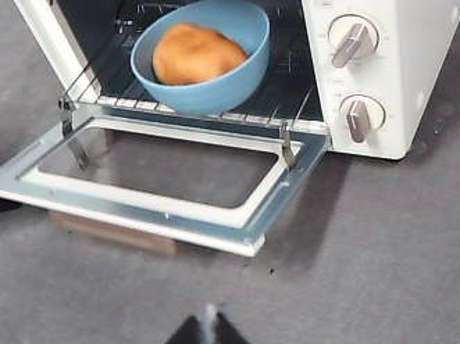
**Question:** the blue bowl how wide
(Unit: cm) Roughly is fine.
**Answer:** 12

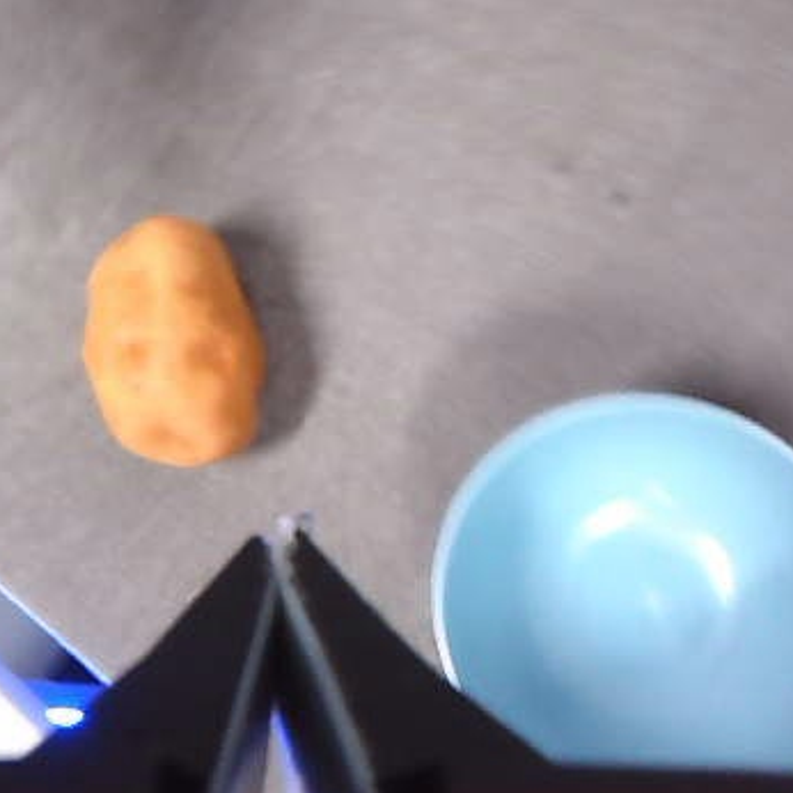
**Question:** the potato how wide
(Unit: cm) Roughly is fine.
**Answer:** 7

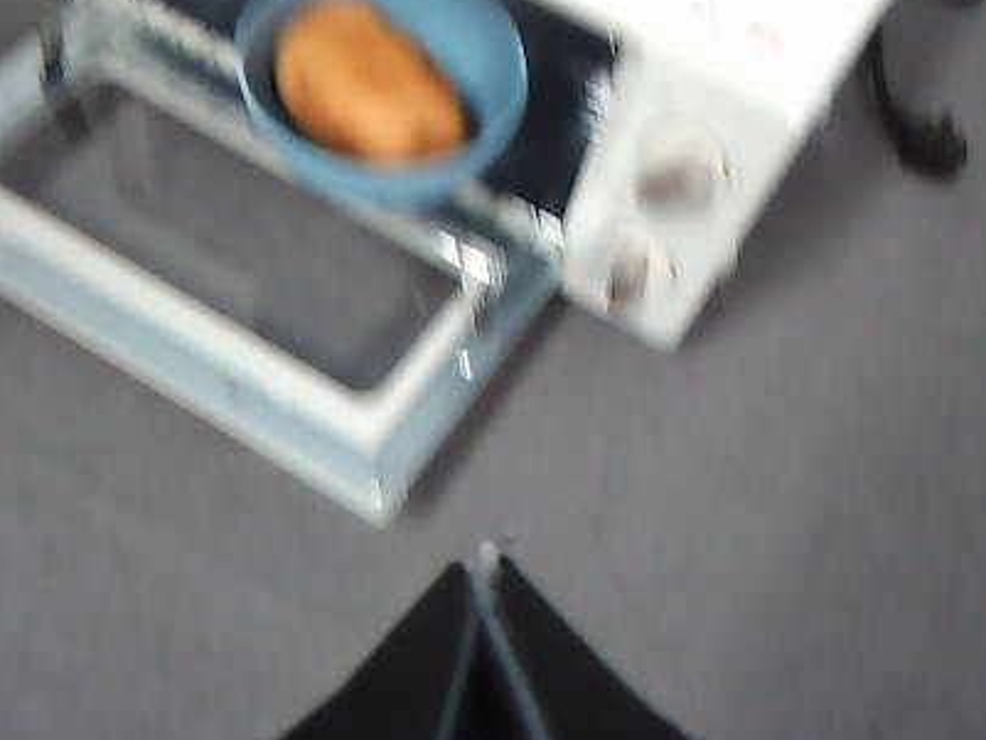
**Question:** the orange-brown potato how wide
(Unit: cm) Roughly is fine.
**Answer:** 6

